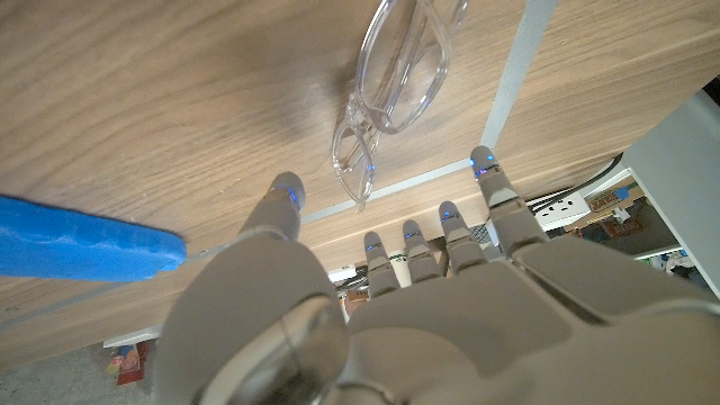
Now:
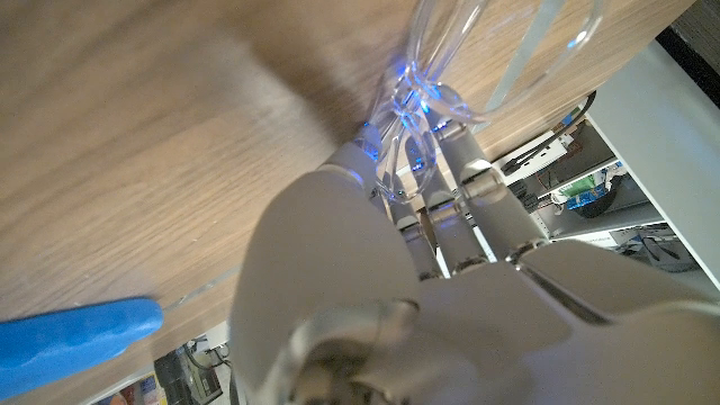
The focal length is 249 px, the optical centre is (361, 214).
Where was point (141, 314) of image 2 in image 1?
[171, 245]
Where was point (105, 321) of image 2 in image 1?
[146, 239]
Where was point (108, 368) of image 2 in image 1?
[135, 306]
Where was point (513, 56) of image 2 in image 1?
[496, 94]
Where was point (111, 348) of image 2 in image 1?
[144, 266]
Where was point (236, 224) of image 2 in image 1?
[254, 188]
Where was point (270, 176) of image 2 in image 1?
[283, 149]
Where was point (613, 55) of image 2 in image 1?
[626, 117]
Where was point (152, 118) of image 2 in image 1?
[208, 81]
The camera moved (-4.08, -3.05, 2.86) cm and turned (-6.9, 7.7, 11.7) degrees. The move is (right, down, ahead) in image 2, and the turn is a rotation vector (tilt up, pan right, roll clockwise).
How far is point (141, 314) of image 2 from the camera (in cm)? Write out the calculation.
Match in image 1: (171, 245)
Lens distortion: small, but non-square pixels can throw off triangulation
Estimated depth ~ 19.3 cm
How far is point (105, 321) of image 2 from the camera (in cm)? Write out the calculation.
Match in image 1: (146, 239)
Lens distortion: small, but non-square pixels can throw off triangulation
Estimated depth ~ 17.2 cm
